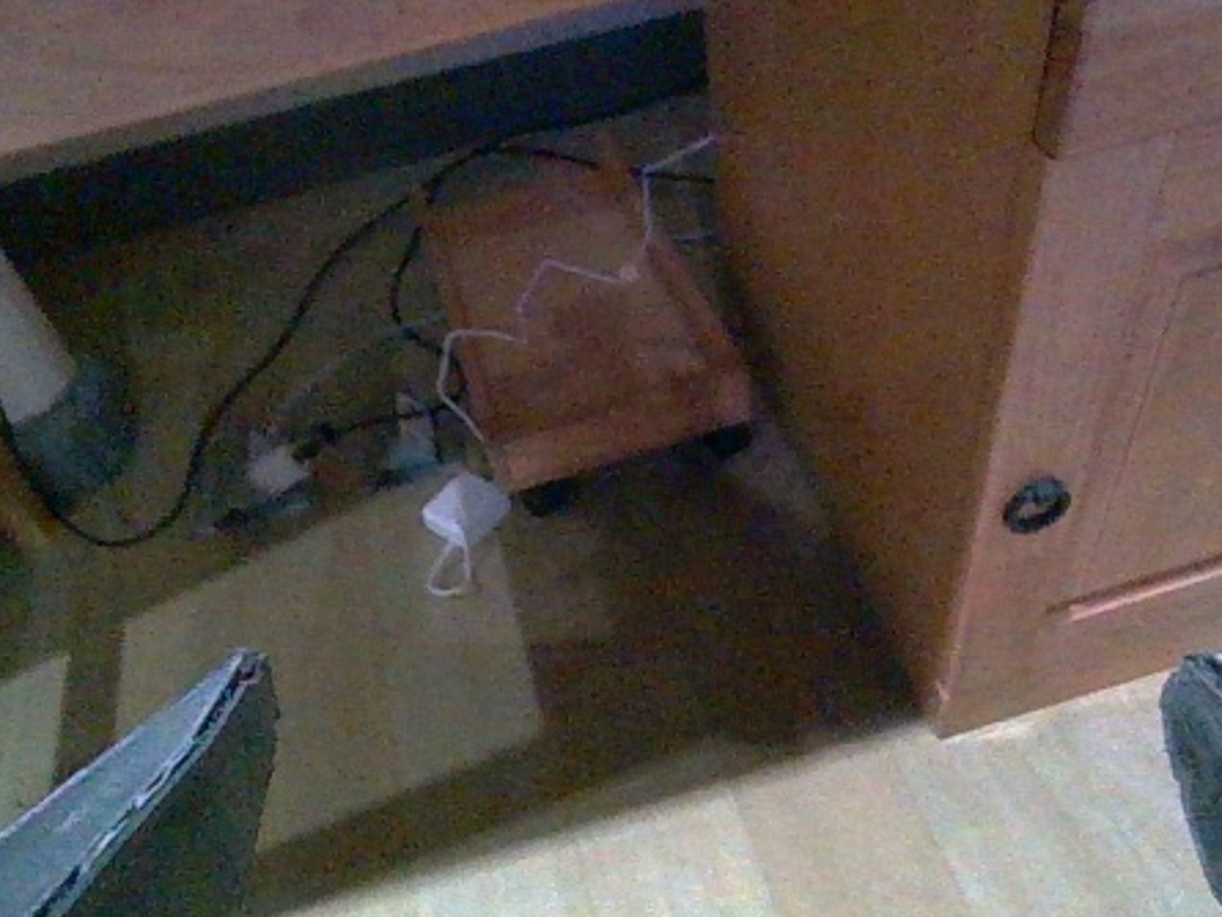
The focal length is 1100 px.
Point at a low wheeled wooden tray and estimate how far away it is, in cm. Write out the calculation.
Location: (630, 369)
Edges: (457, 355), (693, 283)
Span in the image = √((693 − 457)² + (355 − 283)²) = 247 px
True span ≈ 23.1 cm
Depth = focal length × true span ÷ span in the image = 1100 × 23.1 ÷ 247 = 102.9 cm
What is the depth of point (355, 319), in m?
1.231
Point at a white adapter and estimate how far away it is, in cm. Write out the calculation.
Location: (470, 506)
Edges: (431, 587), (480, 477)
Span in the image = √((480 − 431)² + (587 − 477)²) = 120 px
True span ≈ 11.1 cm
Depth = focal length × true span ÷ span in the image = 1100 × 11.1 ÷ 120 = 101.8 cm
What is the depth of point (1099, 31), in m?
0.417
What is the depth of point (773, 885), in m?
0.776
